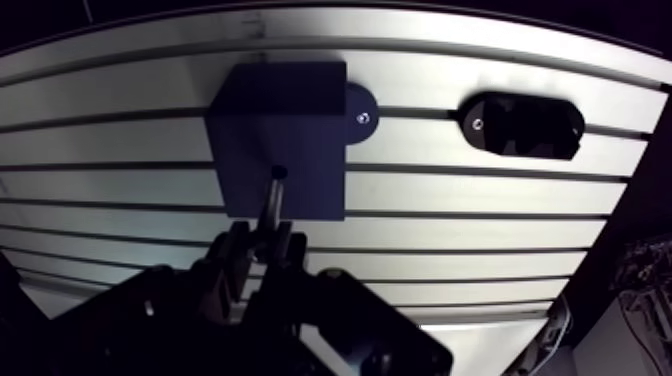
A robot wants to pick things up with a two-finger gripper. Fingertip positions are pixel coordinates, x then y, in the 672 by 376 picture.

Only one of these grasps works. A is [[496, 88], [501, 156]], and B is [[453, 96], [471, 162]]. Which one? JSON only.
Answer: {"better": "A", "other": "slips"}

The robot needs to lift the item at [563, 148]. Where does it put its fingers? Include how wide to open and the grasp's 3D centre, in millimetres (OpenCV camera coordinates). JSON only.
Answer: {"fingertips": [[534, 162], [540, 75]], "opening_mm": 76, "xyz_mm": [149, -55, 245]}

